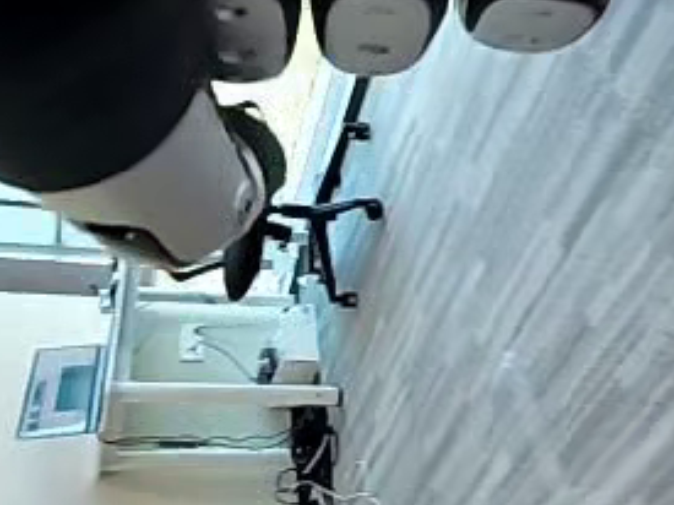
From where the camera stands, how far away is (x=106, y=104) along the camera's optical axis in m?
0.078

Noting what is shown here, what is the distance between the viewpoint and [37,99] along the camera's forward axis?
0.233ft

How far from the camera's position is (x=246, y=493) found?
2.147m

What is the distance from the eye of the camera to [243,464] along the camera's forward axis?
2193 millimetres

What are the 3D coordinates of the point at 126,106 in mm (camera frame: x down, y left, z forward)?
(-17, 25, 85)

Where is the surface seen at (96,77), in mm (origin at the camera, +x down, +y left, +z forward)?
(-18, 24, 72)

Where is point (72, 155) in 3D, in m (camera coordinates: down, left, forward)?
(-0.012, 0.033, 0.091)

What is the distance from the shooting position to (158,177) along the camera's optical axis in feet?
0.356

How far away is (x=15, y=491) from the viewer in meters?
1.983

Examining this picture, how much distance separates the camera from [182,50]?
0.084 metres

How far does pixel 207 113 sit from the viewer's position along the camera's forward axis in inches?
4.45

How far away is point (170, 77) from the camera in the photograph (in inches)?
3.44
